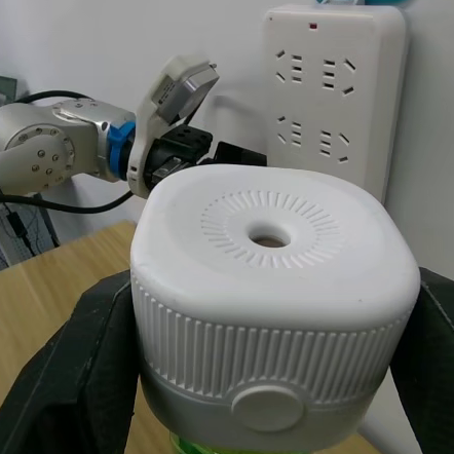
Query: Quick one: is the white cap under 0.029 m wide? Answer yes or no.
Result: No.
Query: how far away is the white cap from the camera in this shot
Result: 0.065 m.
